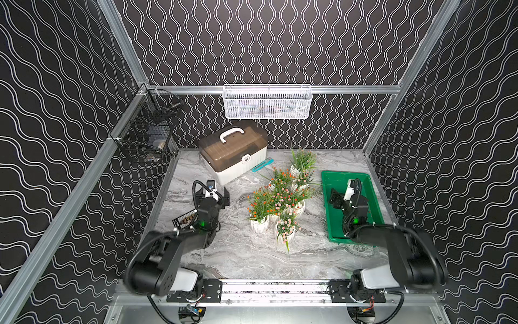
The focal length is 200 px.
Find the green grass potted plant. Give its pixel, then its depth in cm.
(303, 159), 102.0 cm
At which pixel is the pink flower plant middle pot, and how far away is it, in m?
(305, 177), 0.924 m
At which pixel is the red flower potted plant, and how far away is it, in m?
(282, 178), 0.915 m
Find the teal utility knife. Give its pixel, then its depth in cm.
(268, 161), 115.4 cm
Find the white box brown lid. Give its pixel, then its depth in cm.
(226, 153), 92.2 cm
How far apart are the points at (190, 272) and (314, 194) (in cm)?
66.7
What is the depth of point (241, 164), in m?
1.00
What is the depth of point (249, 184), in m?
1.07
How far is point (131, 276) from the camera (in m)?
0.43
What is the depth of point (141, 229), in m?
0.94
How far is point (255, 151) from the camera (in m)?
1.03
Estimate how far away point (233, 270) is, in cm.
81.0
